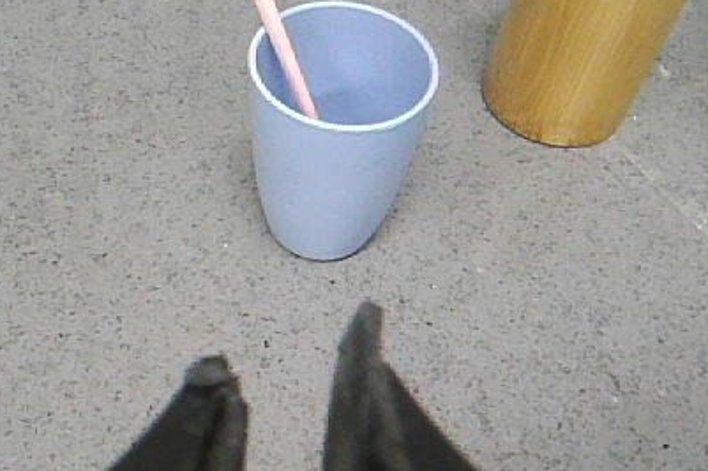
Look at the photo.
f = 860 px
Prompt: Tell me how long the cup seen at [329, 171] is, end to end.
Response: About 4.6 inches.

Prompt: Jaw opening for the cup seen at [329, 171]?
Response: 2.8 inches or so.

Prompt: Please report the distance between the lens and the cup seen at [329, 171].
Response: About 13.9 inches from the camera.

